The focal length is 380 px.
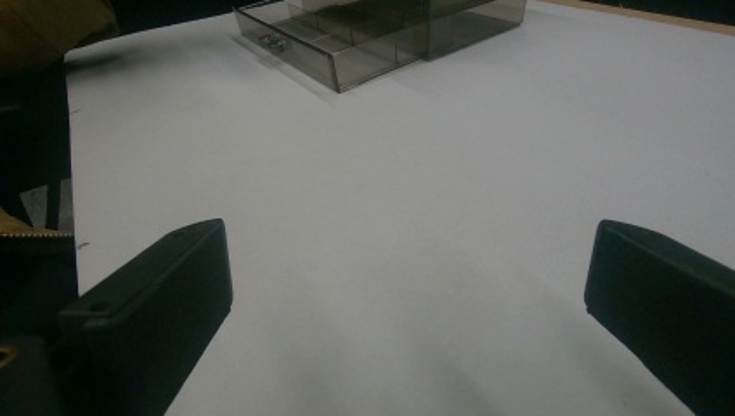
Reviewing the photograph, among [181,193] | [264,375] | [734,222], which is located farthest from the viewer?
[181,193]

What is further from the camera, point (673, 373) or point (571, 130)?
point (571, 130)

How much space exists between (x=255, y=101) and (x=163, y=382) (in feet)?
0.89

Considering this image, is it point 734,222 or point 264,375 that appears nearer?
point 264,375

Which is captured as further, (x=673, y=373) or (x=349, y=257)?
(x=349, y=257)

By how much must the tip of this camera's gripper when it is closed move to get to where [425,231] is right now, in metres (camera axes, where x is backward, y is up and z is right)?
(-0.066, -0.005, 0.019)

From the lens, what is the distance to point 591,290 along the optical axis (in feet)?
0.30

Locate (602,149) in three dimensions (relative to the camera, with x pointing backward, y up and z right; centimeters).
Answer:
(-21.7, 3.3, 13.7)

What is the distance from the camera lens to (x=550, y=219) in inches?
7.01

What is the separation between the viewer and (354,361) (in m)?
0.13

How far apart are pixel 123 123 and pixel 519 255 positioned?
0.30 metres

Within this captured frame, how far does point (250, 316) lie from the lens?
151mm

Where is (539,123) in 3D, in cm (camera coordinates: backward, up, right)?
(-24.3, 5.4, 11.2)

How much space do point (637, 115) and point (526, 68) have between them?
0.10m

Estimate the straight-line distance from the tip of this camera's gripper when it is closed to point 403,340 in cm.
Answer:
4.9

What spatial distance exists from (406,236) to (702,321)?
120 millimetres

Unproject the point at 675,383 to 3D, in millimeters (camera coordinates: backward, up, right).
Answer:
(-70, -33, 58)

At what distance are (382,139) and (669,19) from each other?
1.215 feet

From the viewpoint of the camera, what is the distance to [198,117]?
0.956 feet

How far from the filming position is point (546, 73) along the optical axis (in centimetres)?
30.2

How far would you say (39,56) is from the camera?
0.35 metres

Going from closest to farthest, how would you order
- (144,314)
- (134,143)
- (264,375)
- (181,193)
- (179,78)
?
(144,314) < (264,375) < (181,193) < (134,143) < (179,78)

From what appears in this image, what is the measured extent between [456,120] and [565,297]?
0.478 ft

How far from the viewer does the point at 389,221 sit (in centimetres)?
18.6

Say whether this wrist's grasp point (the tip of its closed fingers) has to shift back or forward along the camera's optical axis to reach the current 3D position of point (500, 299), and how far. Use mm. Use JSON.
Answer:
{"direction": "forward", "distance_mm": 35}

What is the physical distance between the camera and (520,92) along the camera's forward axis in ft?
0.92

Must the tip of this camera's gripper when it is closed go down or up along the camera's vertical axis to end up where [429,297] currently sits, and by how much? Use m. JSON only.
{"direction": "down", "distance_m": 0.029}
